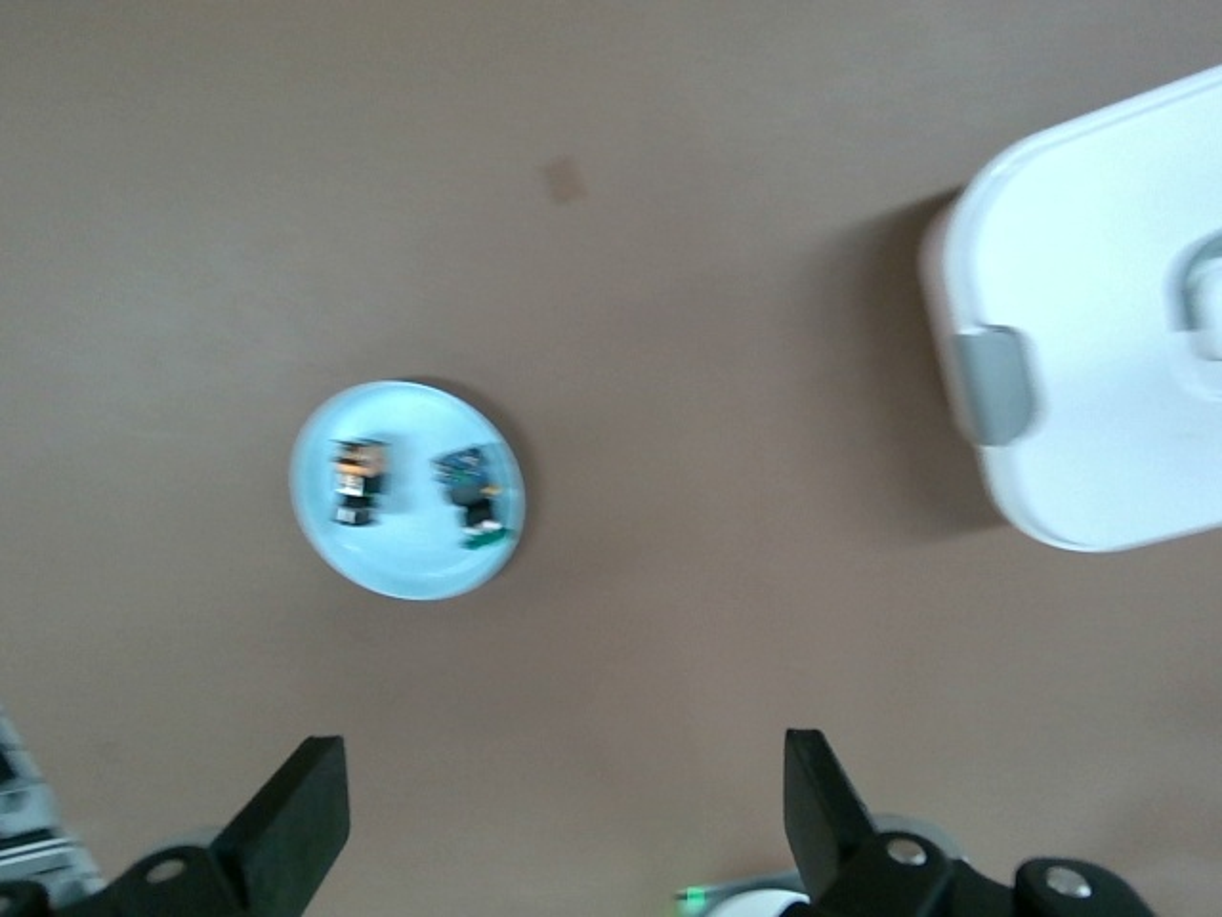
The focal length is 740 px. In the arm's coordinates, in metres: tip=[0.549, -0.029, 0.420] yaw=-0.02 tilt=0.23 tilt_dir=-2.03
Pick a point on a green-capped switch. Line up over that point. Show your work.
Green-capped switch: at (474, 493)
Spot straight below the gripper: (657, 387)
Error right in the picture ≈ -0.139 m
Error up in the picture ≈ -0.079 m
Picture right, in the arm's axes = (cos(yaw), sin(yaw)) = (cos(-0.02), sin(-0.02)) = (1.000, -0.020)
Picture up, in the arm's axes = (-sin(yaw), cos(yaw)) = (0.020, 1.000)
Move = error right · picture right + error up · picture up = -0.139 · (1.000, -0.020) + (-0.079) · (0.020, 1.000) = (-0.141, -0.076) m
Target = tip + move = (0.549, -0.029) + (-0.141, -0.076) = (0.408, -0.105) m
Length of the move = √((-0.141)² + (-0.076)²) = 0.160 m
Already lined up (within 0.02 m)? 0.160 ≥ 0.02, so no
